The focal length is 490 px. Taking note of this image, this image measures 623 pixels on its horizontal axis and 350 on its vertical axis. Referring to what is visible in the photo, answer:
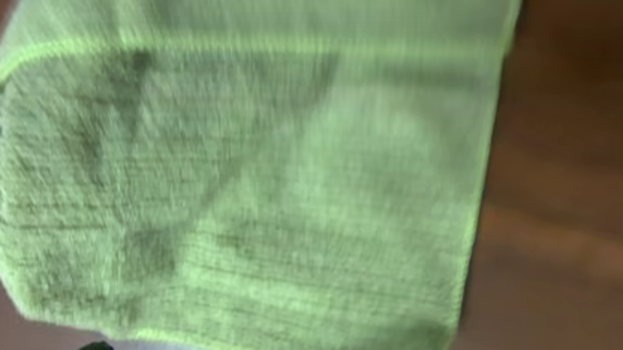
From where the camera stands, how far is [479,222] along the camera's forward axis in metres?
0.199

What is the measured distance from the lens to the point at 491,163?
19.8 cm

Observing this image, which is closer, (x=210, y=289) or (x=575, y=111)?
(x=575, y=111)

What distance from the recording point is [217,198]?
0.218 meters

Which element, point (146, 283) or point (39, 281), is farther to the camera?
point (146, 283)

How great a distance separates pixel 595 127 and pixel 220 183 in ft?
0.512

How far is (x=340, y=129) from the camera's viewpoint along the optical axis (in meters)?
0.212

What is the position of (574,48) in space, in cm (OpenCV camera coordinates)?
(10.4, -5.0, 19.1)

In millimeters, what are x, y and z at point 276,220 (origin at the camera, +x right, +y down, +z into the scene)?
(-15, 21, 217)

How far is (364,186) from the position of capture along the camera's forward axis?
0.210m

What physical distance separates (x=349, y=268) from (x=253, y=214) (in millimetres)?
49

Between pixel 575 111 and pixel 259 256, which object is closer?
pixel 575 111

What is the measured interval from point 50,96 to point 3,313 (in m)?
0.134

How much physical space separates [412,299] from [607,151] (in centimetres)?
9.8

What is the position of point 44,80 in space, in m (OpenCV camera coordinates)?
(-0.103, -0.036, 0.192)

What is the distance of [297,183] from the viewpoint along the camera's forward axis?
21.6 centimetres

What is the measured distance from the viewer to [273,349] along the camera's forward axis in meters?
0.219

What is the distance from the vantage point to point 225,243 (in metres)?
0.219

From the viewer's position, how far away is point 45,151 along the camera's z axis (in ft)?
0.633

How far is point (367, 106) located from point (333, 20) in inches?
1.59
